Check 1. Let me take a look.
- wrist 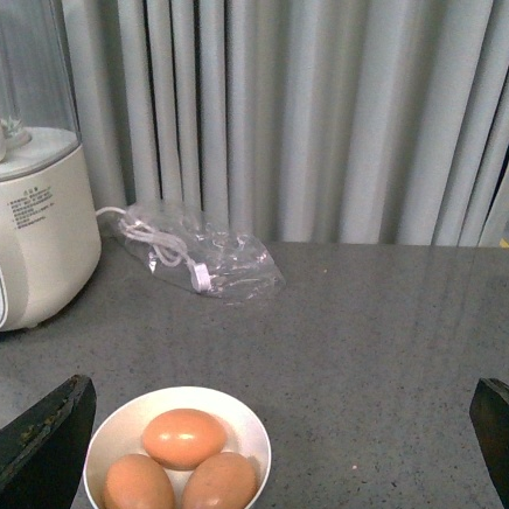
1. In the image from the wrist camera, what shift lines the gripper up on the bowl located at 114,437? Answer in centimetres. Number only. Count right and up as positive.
(-9, -18)
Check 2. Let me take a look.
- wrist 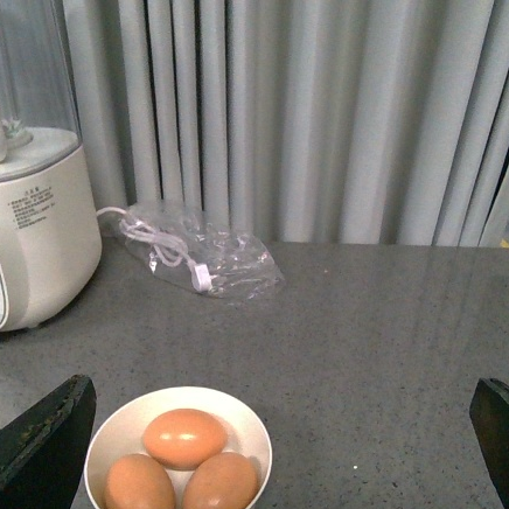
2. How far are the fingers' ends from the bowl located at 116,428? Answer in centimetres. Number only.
25
